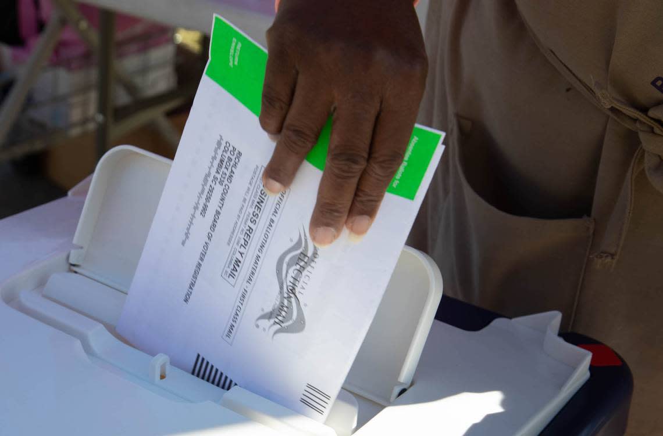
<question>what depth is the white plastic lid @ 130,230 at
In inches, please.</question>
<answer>29.6</answer>
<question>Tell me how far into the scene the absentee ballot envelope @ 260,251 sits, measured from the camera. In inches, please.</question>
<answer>25.9</answer>
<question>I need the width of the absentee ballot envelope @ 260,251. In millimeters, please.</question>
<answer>151</answer>
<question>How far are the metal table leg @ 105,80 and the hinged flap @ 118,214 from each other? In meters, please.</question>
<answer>0.871</answer>
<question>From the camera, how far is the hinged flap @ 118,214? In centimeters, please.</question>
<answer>75.6</answer>
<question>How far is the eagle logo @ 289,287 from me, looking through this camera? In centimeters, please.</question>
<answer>64.8</answer>
